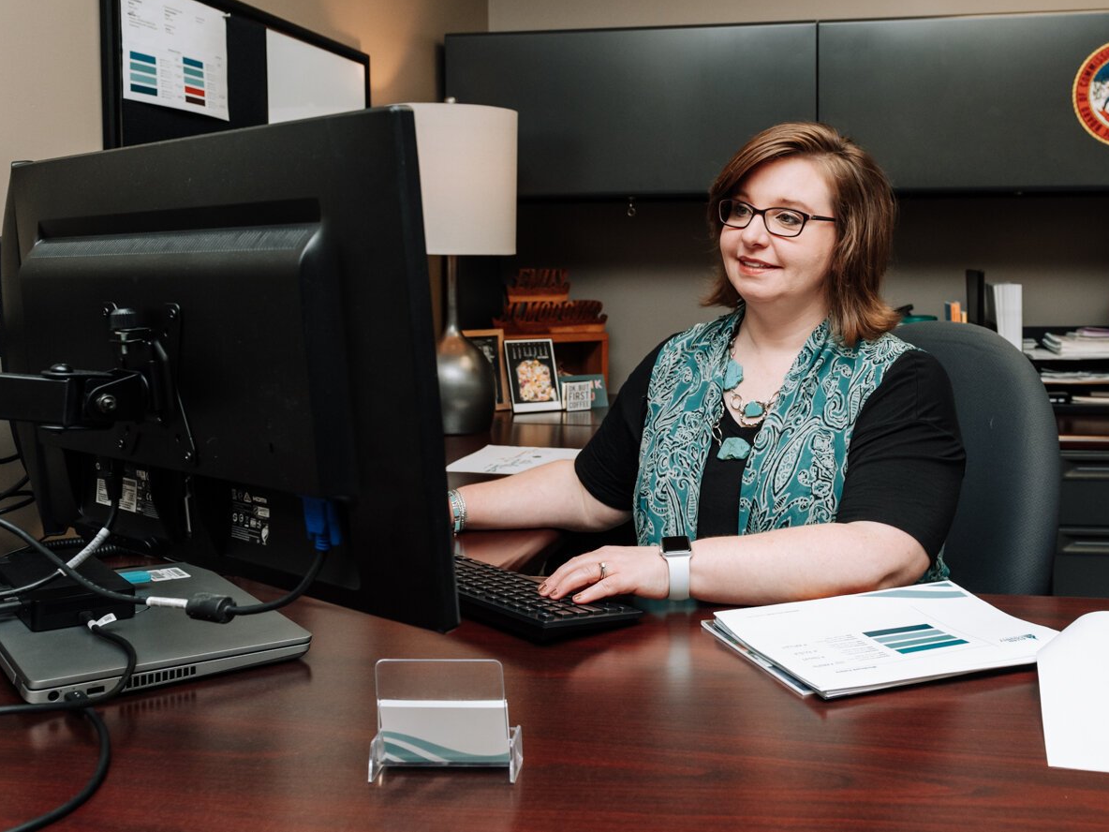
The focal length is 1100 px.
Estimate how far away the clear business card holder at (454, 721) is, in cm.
79.2
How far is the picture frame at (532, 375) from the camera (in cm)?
292.4
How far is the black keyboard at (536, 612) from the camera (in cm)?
109.9
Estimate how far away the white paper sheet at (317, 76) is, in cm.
230.3
